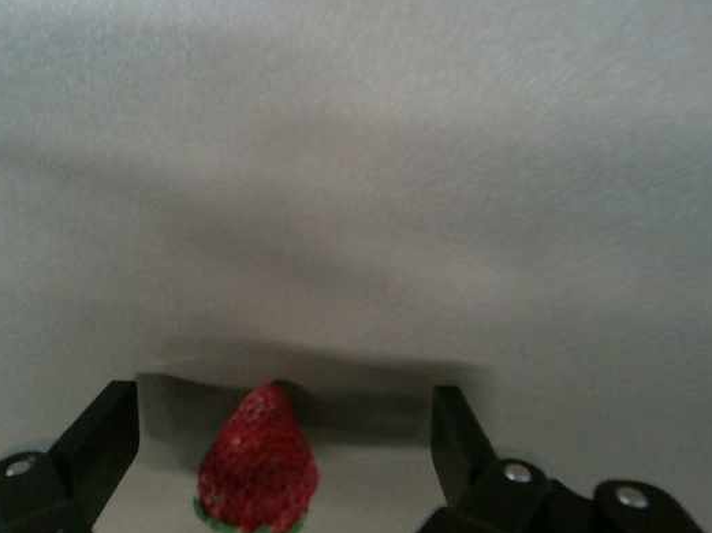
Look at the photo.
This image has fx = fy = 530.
Distance from the claw tips to the red strawberry is estimated at 3 cm.
